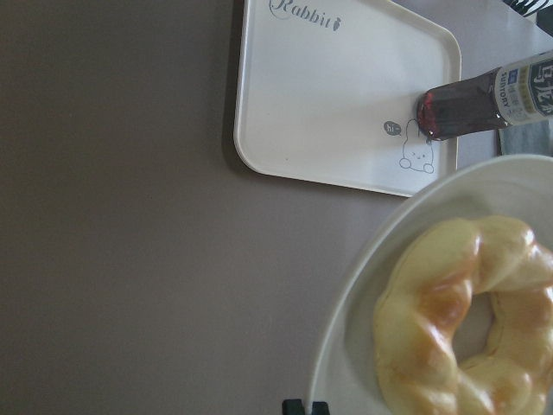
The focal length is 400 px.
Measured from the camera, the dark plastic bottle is 38 cm away.
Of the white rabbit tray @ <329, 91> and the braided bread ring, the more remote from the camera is the white rabbit tray.
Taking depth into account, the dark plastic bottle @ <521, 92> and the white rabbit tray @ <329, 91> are 18 cm apart.
